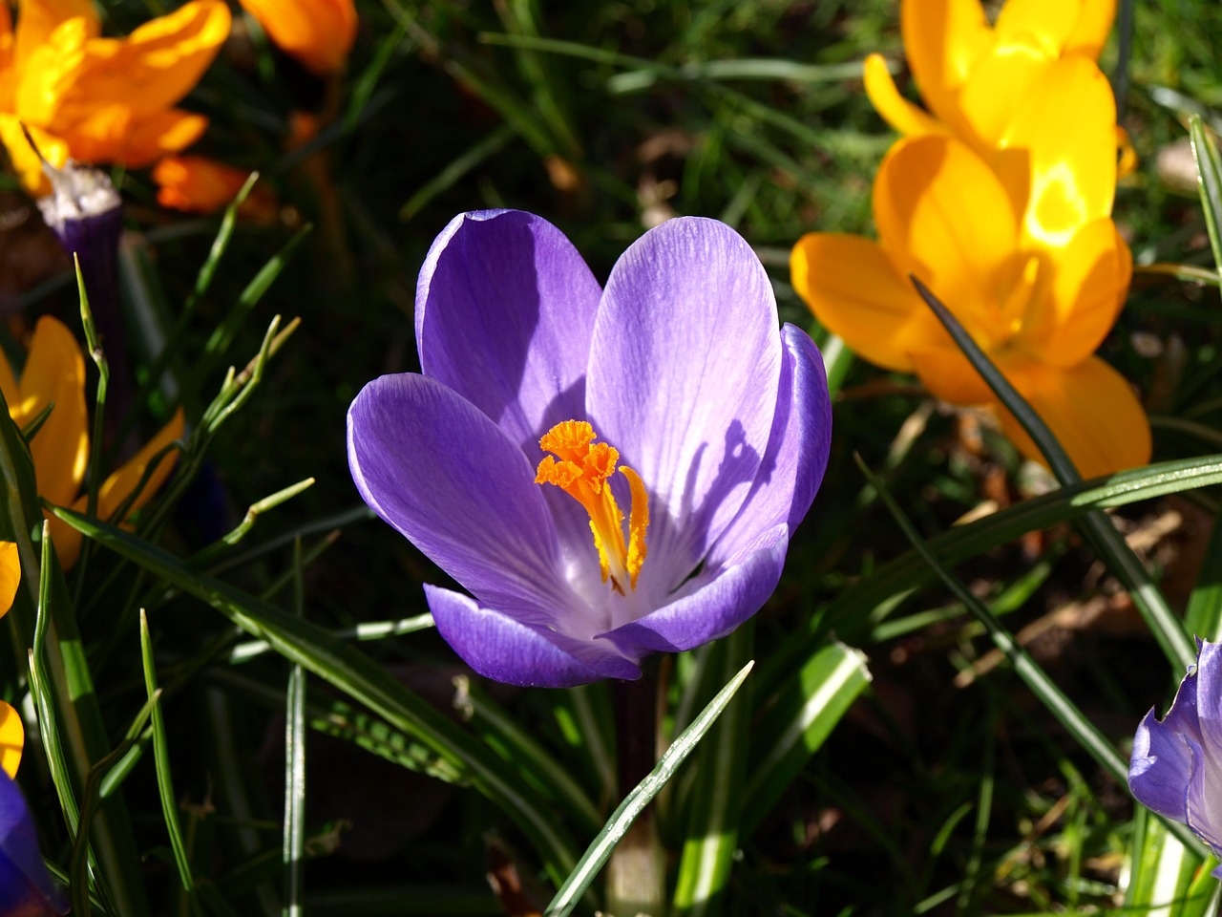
The breadth of the orange crocus flower seen at (1000, 267) is about 4.5 cm.
The real width of the blade of grass with white stripe seen at (357, 688) is roughly 0.4 cm.
Measured end to end, the veined purple petal seen at (688, 379) is approximately 3.9 cm.
